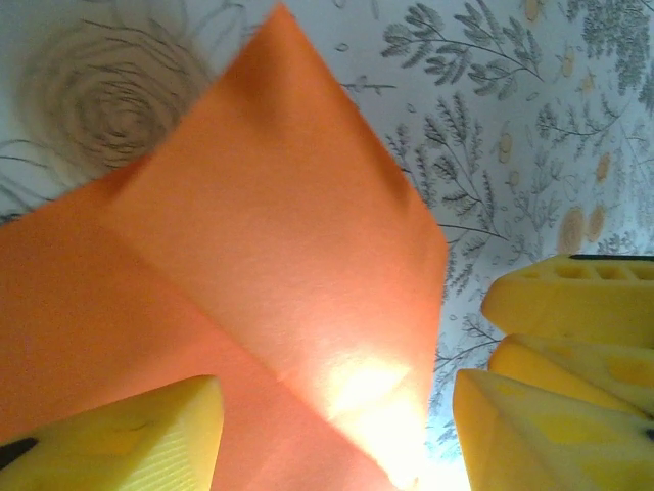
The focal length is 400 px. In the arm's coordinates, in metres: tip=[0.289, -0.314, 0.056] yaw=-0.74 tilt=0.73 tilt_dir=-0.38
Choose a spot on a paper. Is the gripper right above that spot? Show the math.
Paper: pixel (257, 256)
Spot straight below the gripper: (259, 339)
Offset right in the picture ≈ 0.000 m
Offset up in the picture ≈ 0.027 m
Picture right, in the arm's axes = (cos(yaw), sin(yaw)) = (cos(-0.74), sin(-0.74)) = (0.738, -0.674)
Picture up, in the arm's axes = (-sin(yaw), cos(yaw)) = (0.674, 0.738)
Move = offset right × picture right + offset up × picture up = 0.000 × (0.738, -0.674) + 0.027 × (0.674, 0.738) = (0.018, 0.020) m
Goal = tip + move = (0.289, -0.314) + (0.018, 0.020) = (0.307, -0.294) m
Length of the move = √(0.018² + 0.020²) = 0.027 m
Lined up (within 0.02 m)? 0.027 ≥ 0.02, so no
